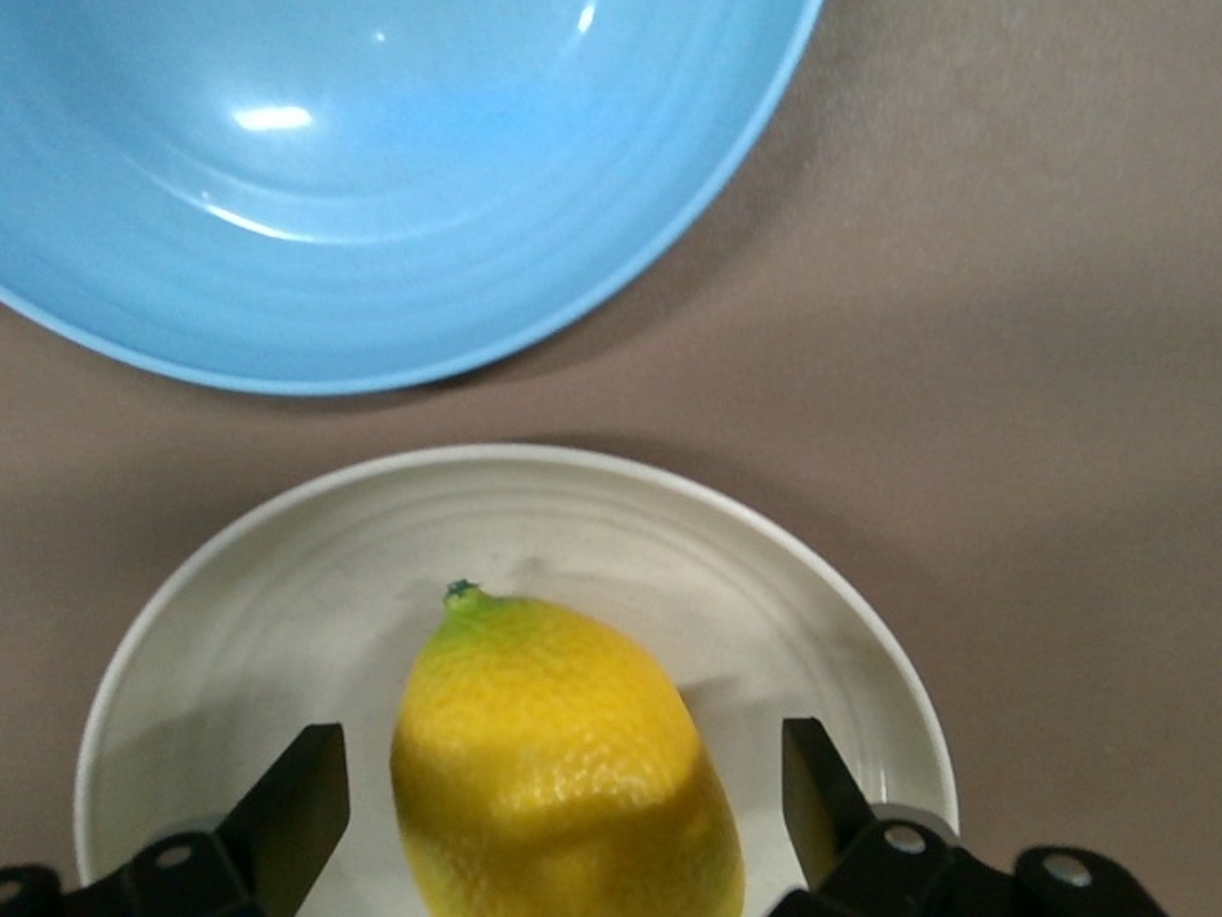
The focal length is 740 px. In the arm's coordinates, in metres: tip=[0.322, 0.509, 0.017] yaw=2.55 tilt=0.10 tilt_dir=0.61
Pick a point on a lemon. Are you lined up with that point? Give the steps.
Lemon: at (564, 767)
Going straight down, the gripper lands at: (567, 730)
Error right in the picture ≈ 0.002 m
Error up in the picture ≈ 0.015 m (as if seen from straight overhead; perspective puts the point's pixel below the landing spot)
Picture right, in the arm's axes = (cos(yaw), sin(yaw)) = (cos(2.55), sin(2.55)) = (-0.830, 0.558)
Picture up, in the arm's axes = (-sin(yaw), cos(yaw)) = (-0.558, -0.830)
Move = error right × picture right + error up × picture up = 0.002 × (-0.830, 0.558) + 0.015 × (-0.558, -0.830) = (-0.010, -0.011) m
Goal = tip + move = (0.322, 0.509) + (-0.010, -0.011) = (0.312, 0.498) m
Length of the move = √((-0.010)² + (-0.011)²) = 0.015 m
Lined up (within 0.02 m)? 0.015 < 0.02, so yes
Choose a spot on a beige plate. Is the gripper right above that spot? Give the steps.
Beige plate: at (821, 612)
Going straight down, the gripper lands at: (567, 730)
Error right in the picture ≈ 0.055 m
Error up in the picture ≈ 0.028 m
Picture right, in the arm's axes = (cos(yaw), sin(yaw)) = (cos(2.55), sin(2.55)) = (-0.830, 0.558)
Picture up, in the arm's axes = (-sin(yaw), cos(yaw)) = (-0.558, -0.830)
Move = error right × picture right + error up × picture up = 0.055 × (-0.830, 0.558) + 0.028 × (-0.558, -0.830) = (-0.061, 0.007) m
Goal = tip + move = (0.322, 0.509) + (-0.061, 0.007) = (0.261, 0.516) m
Length of the move = √((-0.061)² + 0.007²) = 0.061 m
Lined up (within 0.02 m)? 0.061 ≥ 0.02, so no
